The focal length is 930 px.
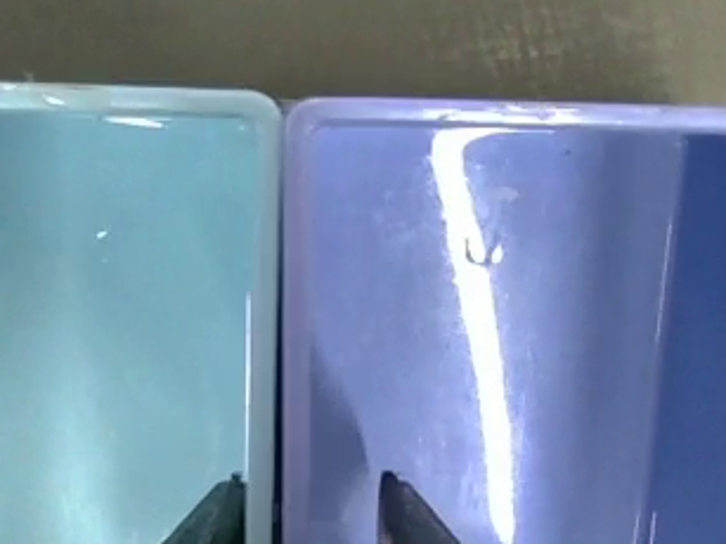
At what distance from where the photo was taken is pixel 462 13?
15.5cm

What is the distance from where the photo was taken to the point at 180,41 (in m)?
0.152

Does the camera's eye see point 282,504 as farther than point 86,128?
No

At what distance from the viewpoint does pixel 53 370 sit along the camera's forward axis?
156mm

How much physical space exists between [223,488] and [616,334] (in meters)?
0.075

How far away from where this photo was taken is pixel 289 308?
0.085 metres

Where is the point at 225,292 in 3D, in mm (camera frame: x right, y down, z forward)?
(-23, 4, 156)

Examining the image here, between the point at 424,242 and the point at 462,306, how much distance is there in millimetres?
13

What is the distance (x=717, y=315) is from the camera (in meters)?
0.148

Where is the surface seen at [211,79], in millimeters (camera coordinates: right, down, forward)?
(-25, -31, 153)

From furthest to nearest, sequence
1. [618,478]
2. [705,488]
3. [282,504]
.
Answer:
[618,478], [705,488], [282,504]

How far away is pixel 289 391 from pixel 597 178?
0.090 meters

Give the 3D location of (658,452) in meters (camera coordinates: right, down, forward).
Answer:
(0.054, 0.033, 0.167)

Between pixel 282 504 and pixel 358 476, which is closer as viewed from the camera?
pixel 282 504

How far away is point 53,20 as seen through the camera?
150 millimetres

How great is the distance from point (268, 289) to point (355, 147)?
75 mm

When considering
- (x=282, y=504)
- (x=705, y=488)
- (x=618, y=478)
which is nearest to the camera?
(x=282, y=504)

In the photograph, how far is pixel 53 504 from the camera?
0.160 m

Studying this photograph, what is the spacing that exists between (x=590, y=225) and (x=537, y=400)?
32mm

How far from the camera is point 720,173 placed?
148mm

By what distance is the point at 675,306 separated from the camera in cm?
16.2
